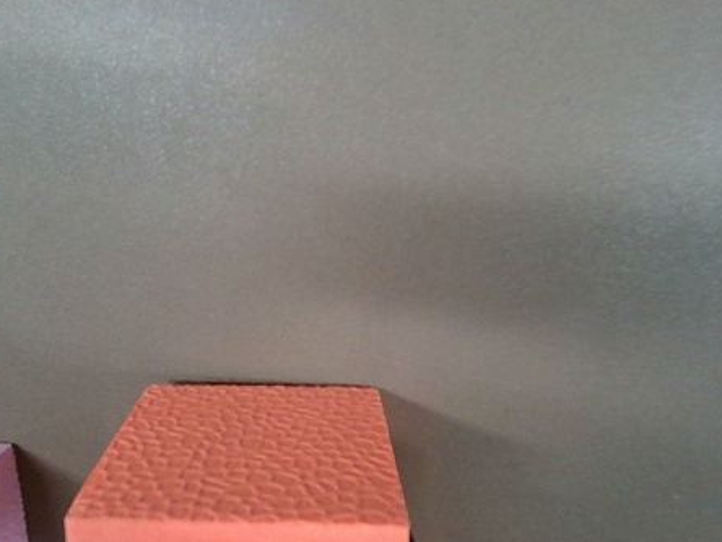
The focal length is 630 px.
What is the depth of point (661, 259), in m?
0.145
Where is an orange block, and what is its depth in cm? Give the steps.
Location: (238, 529)
Edges: (67, 538), (407, 538)
Apparent size = 407 − 67 = 340 px
Actual size ≈ 5.9 cm
Depth = focal length × actual size ÷ apparent size = 630 × 5.9 ÷ 340 = 10.9 cm
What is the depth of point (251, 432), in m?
0.140
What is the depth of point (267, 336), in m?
0.164
